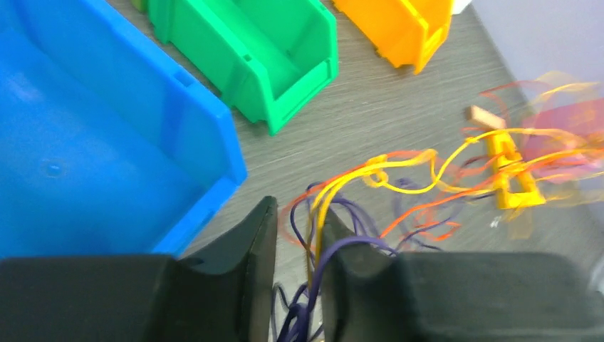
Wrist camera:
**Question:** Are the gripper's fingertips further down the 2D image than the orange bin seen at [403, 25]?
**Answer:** Yes.

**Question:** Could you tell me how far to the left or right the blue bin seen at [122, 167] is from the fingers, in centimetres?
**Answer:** Left 14.3 centimetres.

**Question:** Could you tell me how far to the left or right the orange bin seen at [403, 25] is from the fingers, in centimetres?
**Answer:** Right 13.6 centimetres.

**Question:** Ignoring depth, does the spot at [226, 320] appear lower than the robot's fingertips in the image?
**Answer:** Yes.

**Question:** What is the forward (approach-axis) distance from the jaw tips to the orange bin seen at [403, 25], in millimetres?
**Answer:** 320 millimetres.

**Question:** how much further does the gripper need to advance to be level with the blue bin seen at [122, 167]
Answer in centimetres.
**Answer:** 8.2 centimetres.

